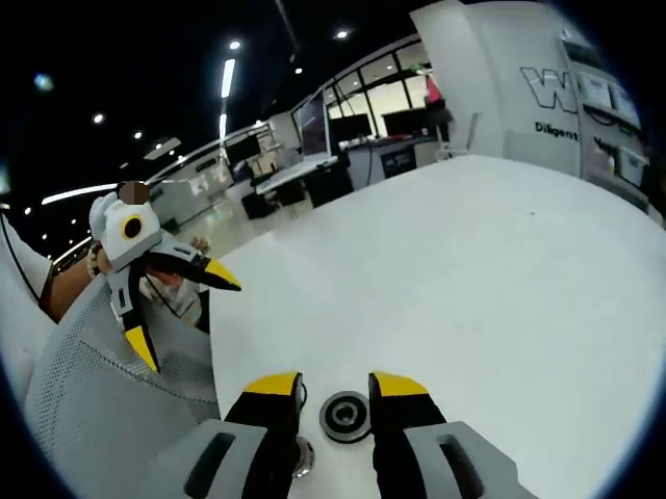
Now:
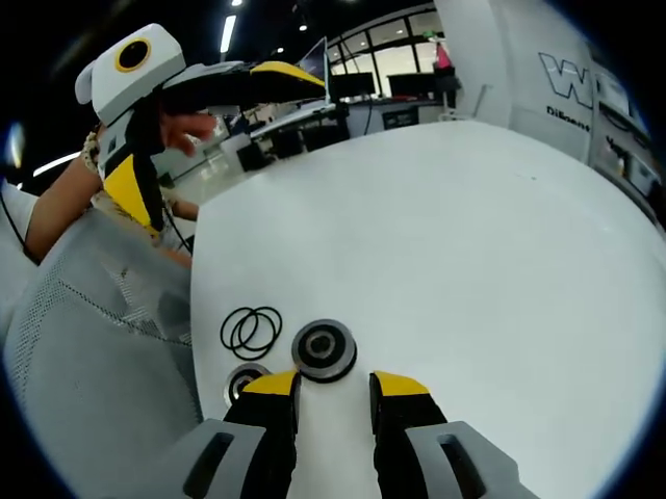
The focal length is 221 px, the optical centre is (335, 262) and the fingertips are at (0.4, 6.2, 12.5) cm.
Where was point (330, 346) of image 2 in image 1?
[353, 415]
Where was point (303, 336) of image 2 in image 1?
[329, 405]
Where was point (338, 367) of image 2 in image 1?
[361, 432]
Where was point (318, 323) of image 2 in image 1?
[342, 395]
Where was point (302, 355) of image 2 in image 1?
[328, 421]
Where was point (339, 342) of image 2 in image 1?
[361, 411]
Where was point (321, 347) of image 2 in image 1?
[345, 415]
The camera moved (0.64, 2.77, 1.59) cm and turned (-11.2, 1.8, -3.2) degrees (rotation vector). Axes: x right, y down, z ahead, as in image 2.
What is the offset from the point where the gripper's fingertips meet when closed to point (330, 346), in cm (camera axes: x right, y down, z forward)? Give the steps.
Same point in image 1: (353, 415)
Lens distortion: too large to triangulate
Estimated depth ≈ 13.1 cm
Right of the camera ≈ -0.3 cm
Down from the camera ≈ 5.2 cm
Offset = (right, down, depth) - fingertips = (-0.3, 5.2, 13.1) - (0.4, 6.2, 12.5) = (-0.7, -1.0, 0.6) cm
Between the fingers? maybe
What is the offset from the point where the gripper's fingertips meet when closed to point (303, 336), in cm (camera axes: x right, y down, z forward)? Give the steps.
Same point in image 1: (329, 405)
Lens distortion: too large to triangulate
Estimated depth ≈ 14.1 cm
Right of the camera ≈ -2.2 cm
Down from the camera ≈ 4.9 cm
Offset = (right, down, depth) - fingertips = (-2.2, 4.9, 14.1) - (0.4, 6.2, 12.5) = (-2.6, -1.3, 1.6) cm
Between the fingers? no
